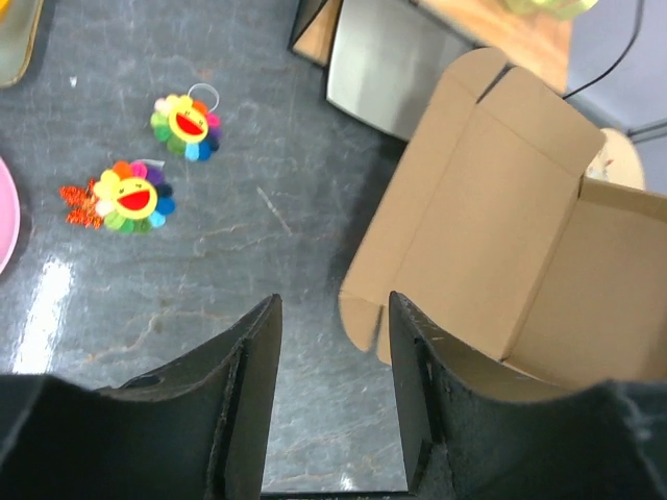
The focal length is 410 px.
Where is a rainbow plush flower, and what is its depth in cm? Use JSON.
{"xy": [183, 124], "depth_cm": 41.4}
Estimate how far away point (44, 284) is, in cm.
36.9
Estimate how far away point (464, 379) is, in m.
0.071
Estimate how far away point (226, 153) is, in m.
0.455
